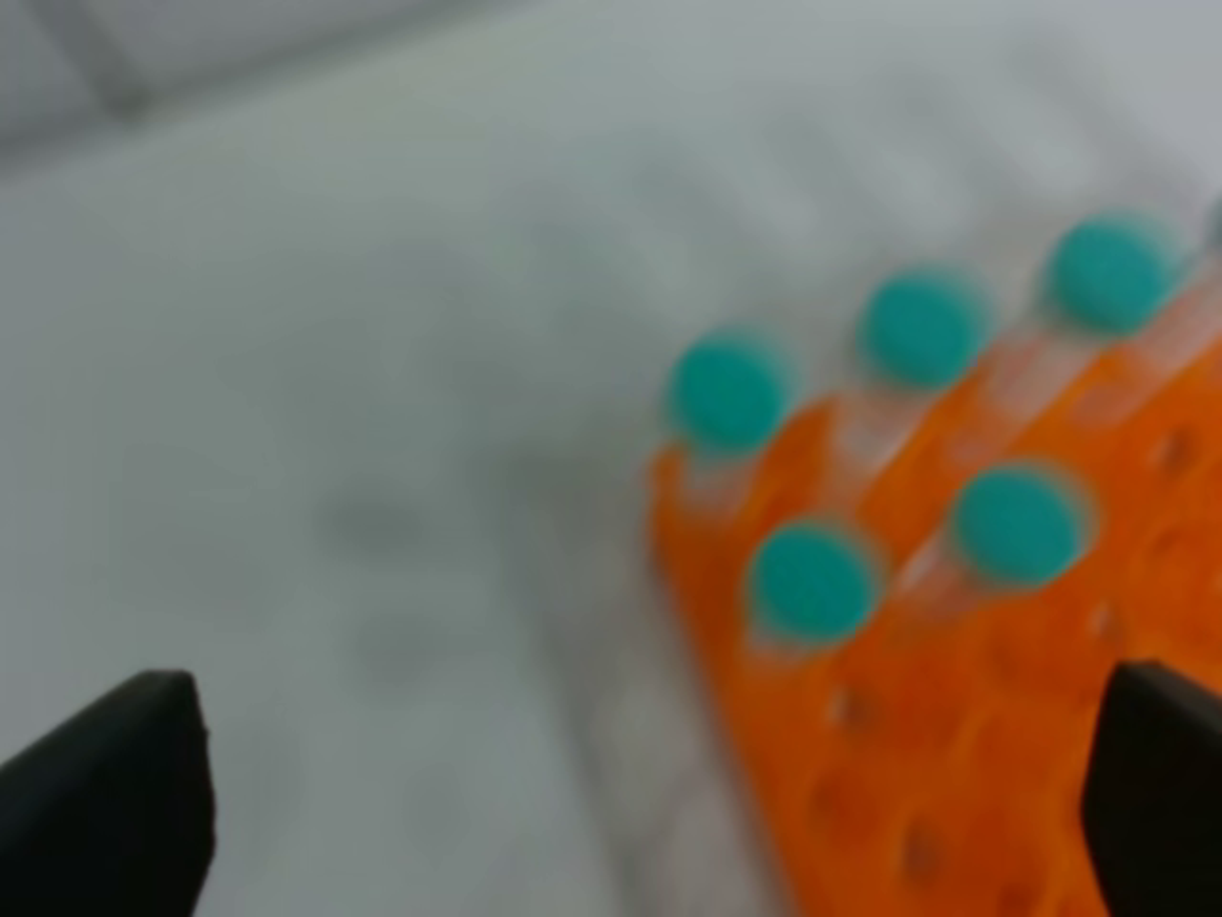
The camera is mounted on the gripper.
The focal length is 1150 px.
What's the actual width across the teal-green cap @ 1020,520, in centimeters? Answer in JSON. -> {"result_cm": 2.0}
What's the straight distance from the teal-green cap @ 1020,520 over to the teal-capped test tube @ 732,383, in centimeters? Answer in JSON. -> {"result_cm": 5.8}
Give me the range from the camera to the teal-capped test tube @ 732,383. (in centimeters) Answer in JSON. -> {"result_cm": 21.8}
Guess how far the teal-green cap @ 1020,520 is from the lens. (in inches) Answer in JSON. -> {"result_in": 7.4}
